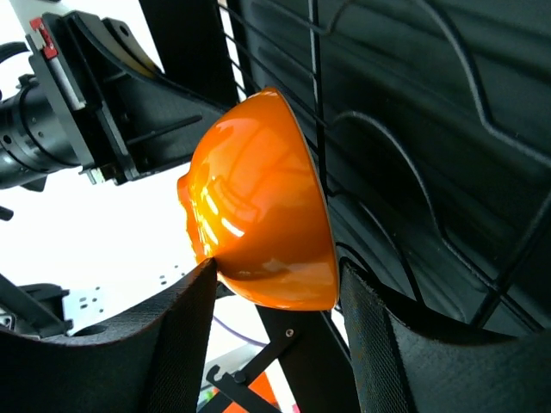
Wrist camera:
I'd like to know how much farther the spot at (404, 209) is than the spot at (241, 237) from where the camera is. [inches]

1.6in

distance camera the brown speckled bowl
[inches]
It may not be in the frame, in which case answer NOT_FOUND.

NOT_FOUND

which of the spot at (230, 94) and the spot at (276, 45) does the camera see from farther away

The spot at (230, 94)

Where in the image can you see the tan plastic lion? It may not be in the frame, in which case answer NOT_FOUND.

NOT_FOUND

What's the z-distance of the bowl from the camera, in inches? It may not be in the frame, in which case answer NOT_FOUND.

5.0in

